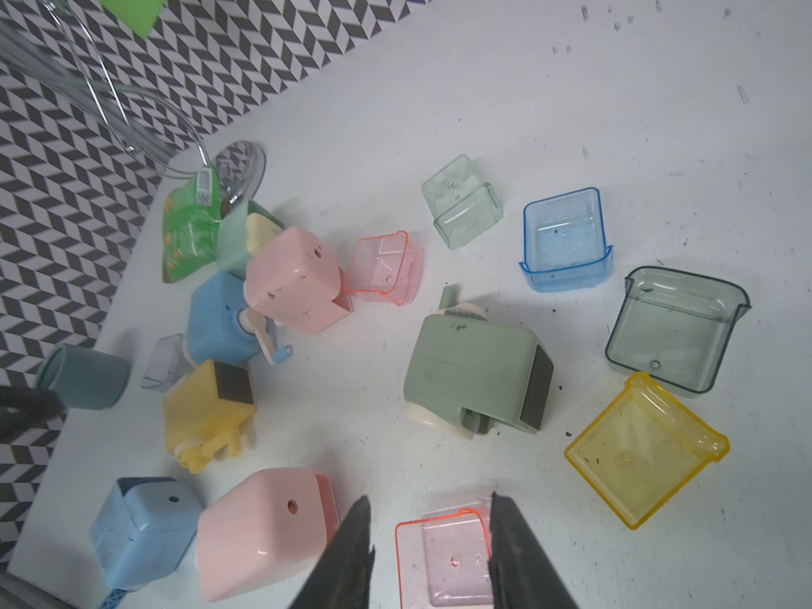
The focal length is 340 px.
Operator: By how much, and which way, is the pink tray at <449, 559> off to the side of the gripper? (in centimetres)
Robot: right 2.2
Operator: How far must the jaws travel forward to reach the level of the pink tray at <449, 559>? (in centimetres)
Robot: 6.3
Operator: In the wrist cam view, is the pink tray at <449, 559> up or down from where the gripper points, and by how much? (in centimetres)
Robot: down 13.2
